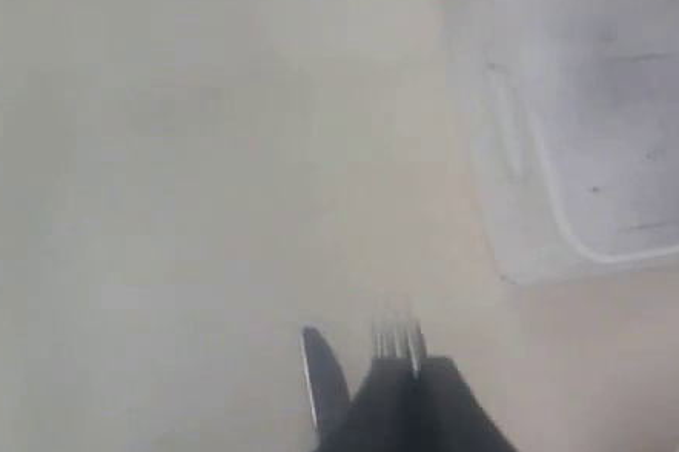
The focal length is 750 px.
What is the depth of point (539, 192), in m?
0.380
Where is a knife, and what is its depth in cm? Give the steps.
Location: (323, 371)
Edges: (307, 386), (345, 379)
Span in pixels = sqrt((345 - 307)^2 + (386 - 379)^2) = 39 px
True span: about 1.6 cm
Distance = focal length * true span / span in pixels = 750 * 1.6 / 39 = 30.8 cm
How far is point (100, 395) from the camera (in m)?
0.300
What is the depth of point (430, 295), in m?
0.349
